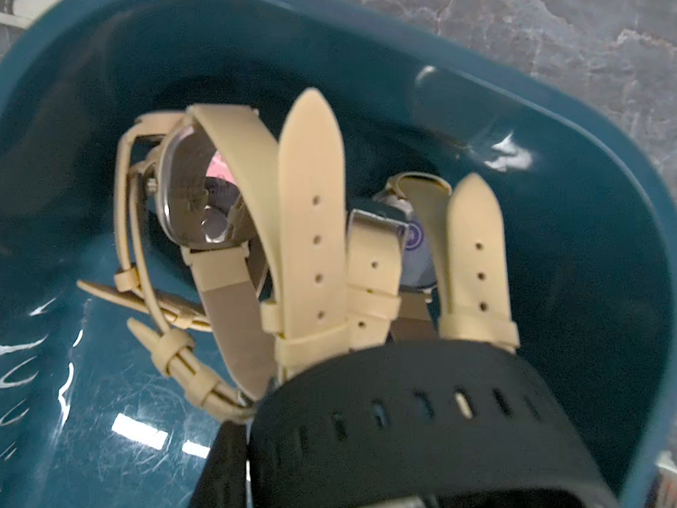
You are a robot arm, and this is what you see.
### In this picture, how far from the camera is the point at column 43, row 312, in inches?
4.5 in.

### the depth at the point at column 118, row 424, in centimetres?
14.4 cm.

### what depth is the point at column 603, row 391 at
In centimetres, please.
11.9 cm.

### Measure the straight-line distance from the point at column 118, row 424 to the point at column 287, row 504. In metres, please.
0.111 m.

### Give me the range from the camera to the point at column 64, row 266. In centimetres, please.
11.5 cm.

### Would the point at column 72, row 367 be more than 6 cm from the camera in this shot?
Yes.

